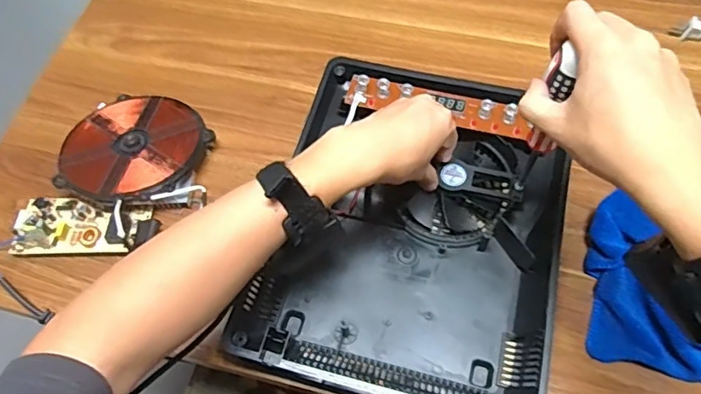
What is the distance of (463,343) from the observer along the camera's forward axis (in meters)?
0.484

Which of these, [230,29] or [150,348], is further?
[230,29]

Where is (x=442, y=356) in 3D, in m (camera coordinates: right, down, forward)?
(0.084, 0.145, 0.481)

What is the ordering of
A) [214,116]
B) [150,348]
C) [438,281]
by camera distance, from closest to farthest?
[150,348]
[438,281]
[214,116]

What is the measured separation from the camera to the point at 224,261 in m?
0.369

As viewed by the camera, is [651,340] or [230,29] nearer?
[651,340]

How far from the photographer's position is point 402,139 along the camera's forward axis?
17.20 inches

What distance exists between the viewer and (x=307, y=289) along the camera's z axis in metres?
0.521

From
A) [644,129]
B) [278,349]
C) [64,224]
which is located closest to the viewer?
[644,129]

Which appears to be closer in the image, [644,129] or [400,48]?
[644,129]

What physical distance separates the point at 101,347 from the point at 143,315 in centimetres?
3.0

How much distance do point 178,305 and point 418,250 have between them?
0.836ft

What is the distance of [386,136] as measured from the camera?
0.435 meters

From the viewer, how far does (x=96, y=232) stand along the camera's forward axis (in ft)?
1.840

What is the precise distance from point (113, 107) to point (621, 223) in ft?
1.875

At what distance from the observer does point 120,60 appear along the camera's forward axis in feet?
2.298

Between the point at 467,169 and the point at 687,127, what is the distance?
240mm

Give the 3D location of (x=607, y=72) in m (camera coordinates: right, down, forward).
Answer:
(0.155, -0.075, 0.327)

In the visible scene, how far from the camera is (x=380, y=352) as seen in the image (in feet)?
1.598

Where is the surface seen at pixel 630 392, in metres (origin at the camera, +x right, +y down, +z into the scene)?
(0.250, 0.175, 0.472)

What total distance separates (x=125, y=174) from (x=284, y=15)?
296 millimetres

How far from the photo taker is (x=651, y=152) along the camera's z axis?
0.313 metres

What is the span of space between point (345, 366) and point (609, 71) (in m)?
0.324
